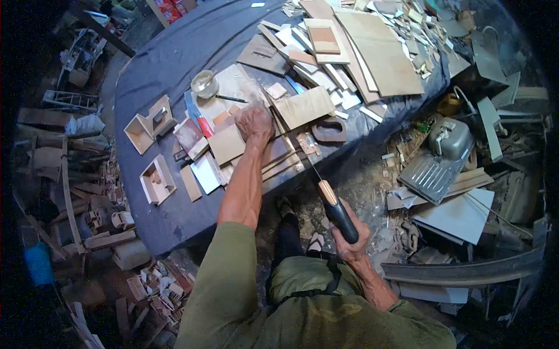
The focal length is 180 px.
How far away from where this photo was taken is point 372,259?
48.39 inches

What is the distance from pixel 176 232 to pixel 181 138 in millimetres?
326

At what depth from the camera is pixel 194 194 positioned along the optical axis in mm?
522

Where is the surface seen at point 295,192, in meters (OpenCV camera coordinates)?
(0.068, 0.144, 1.306)

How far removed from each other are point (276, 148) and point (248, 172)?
6.05 inches

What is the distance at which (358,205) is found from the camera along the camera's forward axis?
1.25 metres

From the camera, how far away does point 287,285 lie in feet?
1.46

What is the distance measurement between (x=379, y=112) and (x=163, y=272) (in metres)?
1.99

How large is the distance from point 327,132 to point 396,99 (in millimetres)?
306

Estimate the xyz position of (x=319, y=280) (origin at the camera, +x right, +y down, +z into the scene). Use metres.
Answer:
(0.092, 0.290, 0.415)

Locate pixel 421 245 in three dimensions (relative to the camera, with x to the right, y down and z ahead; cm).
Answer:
(111.7, 59.3, 106.9)

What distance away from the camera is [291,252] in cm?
119.9

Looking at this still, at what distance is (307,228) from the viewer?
1255 mm

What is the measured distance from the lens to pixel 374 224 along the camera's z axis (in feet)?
3.96

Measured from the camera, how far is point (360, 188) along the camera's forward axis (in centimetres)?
126.9

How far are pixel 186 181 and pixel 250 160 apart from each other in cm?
29.6

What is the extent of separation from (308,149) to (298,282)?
0.38m

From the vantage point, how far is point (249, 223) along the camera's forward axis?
0.29 meters
